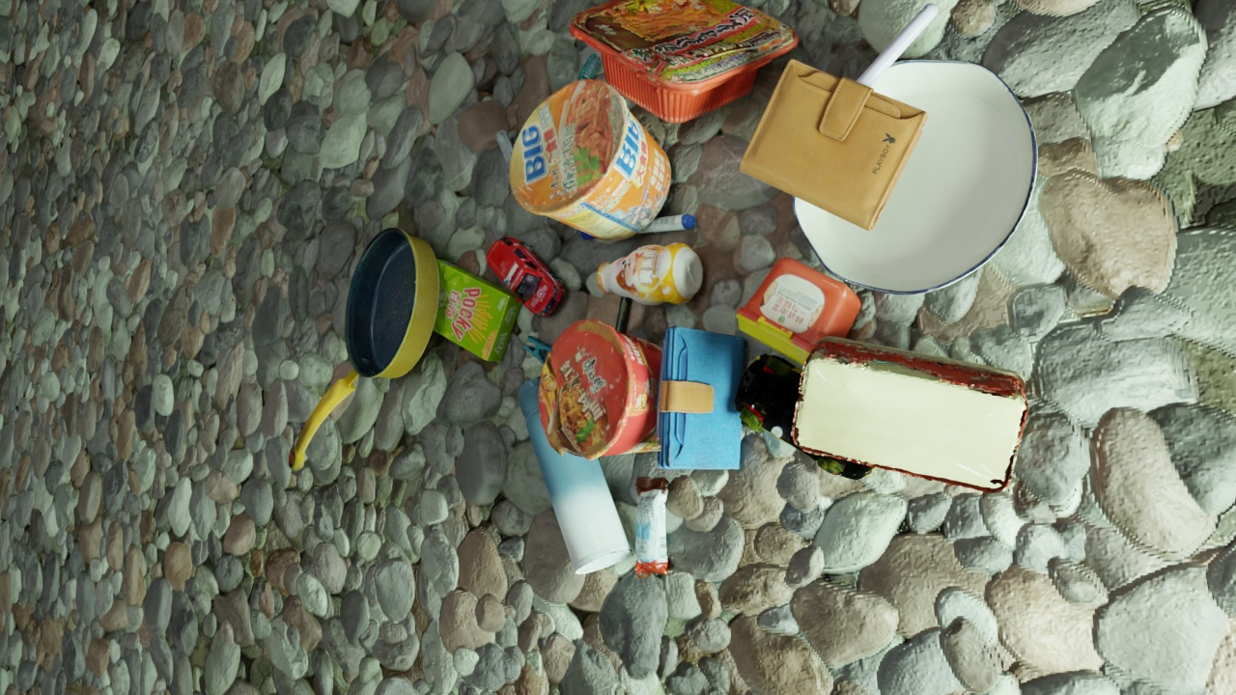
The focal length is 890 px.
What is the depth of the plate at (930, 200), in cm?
76.8
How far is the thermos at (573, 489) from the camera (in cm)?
95.7
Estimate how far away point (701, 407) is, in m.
0.819
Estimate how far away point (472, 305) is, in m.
1.095
